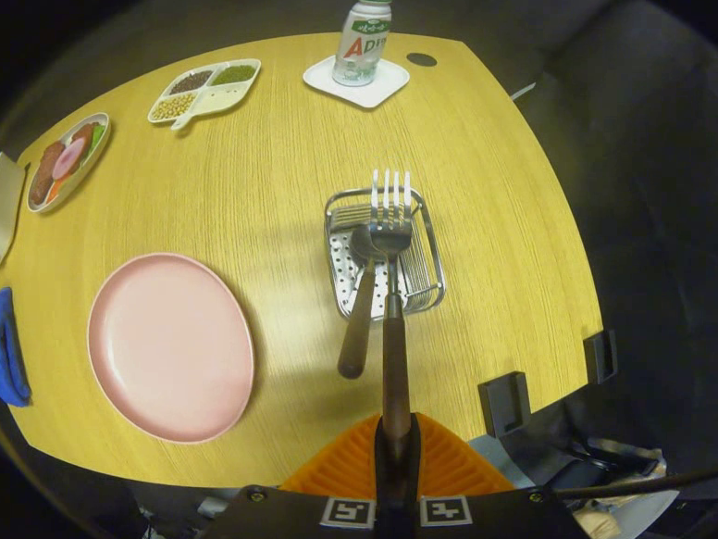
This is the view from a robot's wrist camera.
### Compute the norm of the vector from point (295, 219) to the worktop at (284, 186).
5.0 cm

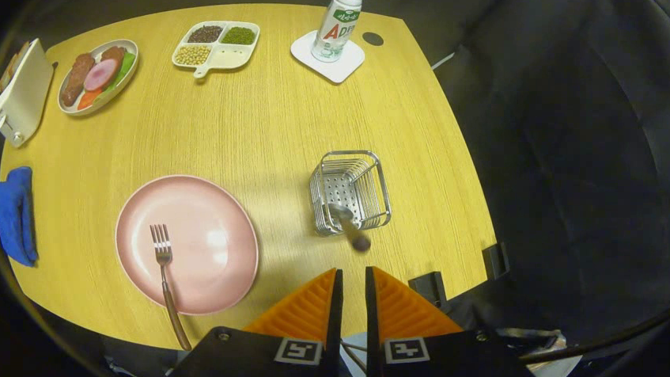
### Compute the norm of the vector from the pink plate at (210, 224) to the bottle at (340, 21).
41.3 cm

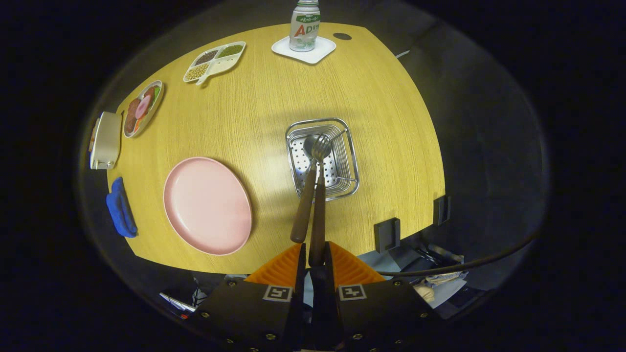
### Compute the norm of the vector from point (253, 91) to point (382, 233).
41.6 cm

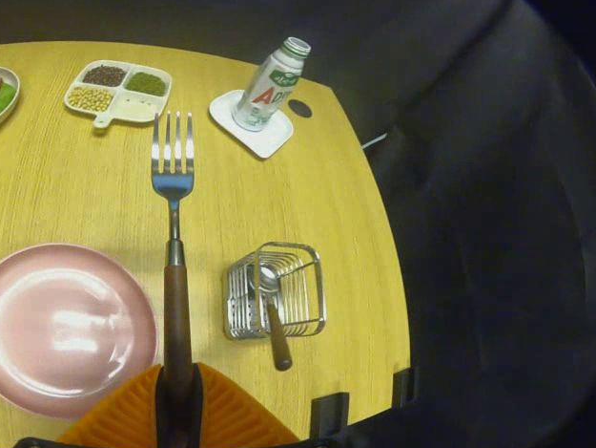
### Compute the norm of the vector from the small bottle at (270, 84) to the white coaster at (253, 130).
11.1 cm

